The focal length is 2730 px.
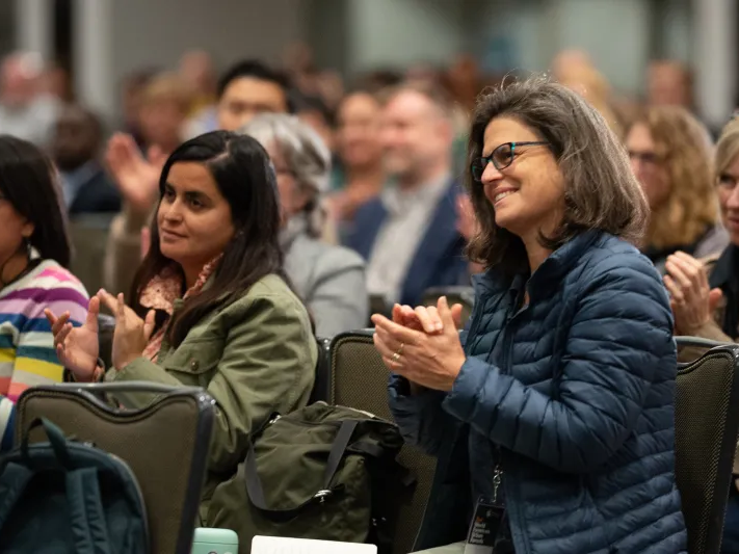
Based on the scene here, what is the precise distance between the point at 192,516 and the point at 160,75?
14.8 m

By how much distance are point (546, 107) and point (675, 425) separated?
750mm

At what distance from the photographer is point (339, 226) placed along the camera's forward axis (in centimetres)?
1378

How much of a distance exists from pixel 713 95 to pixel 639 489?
15.5 meters

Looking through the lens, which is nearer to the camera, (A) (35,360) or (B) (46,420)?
(B) (46,420)

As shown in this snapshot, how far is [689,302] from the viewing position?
6308 millimetres

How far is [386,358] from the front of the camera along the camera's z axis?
5.26 meters

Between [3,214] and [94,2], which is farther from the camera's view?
[94,2]

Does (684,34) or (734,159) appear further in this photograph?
(684,34)

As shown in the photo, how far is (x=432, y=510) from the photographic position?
5726 mm

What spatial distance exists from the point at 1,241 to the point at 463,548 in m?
2.07

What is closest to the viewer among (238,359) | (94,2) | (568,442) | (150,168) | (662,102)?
(568,442)

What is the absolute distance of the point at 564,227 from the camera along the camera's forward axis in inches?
213

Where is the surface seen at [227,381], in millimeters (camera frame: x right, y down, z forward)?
(-324, 239, 6219)

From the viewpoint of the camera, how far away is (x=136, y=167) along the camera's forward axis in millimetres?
10950

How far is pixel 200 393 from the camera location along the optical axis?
5.20 meters

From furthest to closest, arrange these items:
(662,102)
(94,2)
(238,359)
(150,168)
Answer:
(94,2), (662,102), (150,168), (238,359)

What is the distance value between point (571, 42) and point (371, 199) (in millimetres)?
13566

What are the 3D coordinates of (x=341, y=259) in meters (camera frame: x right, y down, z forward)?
(-0.09, -0.05, 8.50)

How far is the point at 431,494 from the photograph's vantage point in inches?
225

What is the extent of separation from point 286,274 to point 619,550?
6.30 ft

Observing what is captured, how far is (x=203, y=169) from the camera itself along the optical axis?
672cm

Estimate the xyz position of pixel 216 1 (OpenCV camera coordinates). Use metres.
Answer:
(-1.47, -2.65, 26.30)
